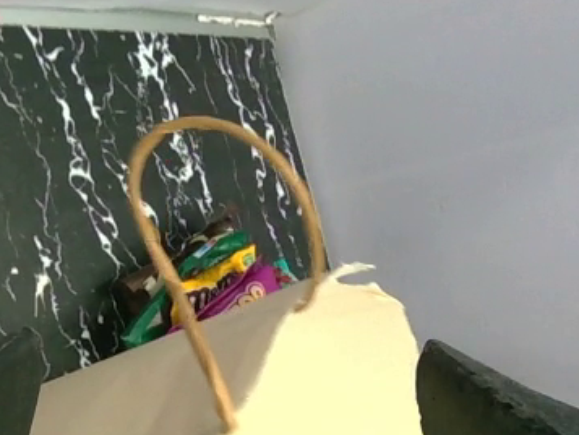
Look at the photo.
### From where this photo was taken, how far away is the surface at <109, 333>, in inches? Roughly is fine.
21 inches

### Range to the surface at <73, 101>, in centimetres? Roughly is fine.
56 centimetres

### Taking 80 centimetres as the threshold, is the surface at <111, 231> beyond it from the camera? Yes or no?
no

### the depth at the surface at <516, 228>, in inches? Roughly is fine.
31 inches

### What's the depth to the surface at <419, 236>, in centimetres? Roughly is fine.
86 centimetres

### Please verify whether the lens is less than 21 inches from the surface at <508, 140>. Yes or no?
no

